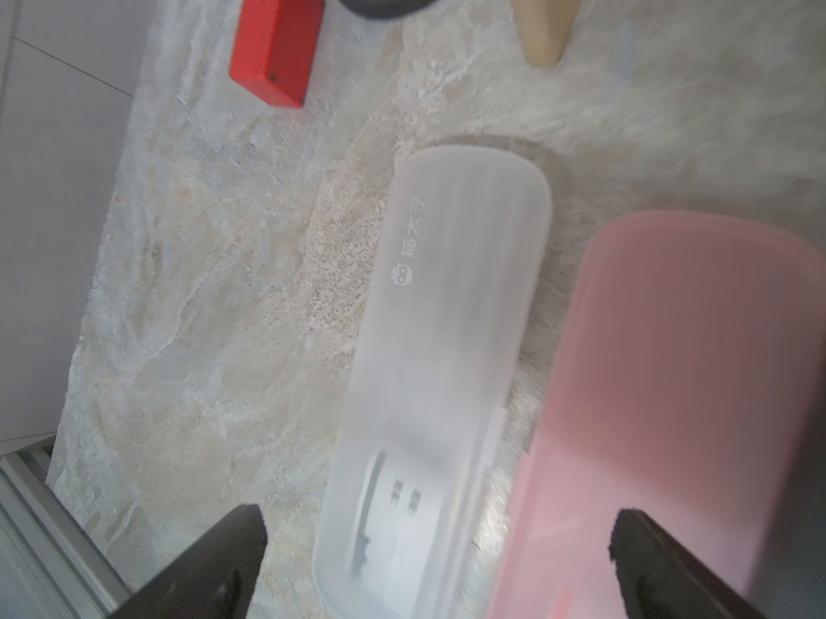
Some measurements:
With respect to the gripper, is the red block located on the left or on the right? Left
Which direction along the image's vertical axis must the gripper shift to point at the red block? Up
How much reach is still needed along the approach axis to get level with the red block in millimetres? No need to be exact. Don't use digits. One hundred seventy-two millimetres
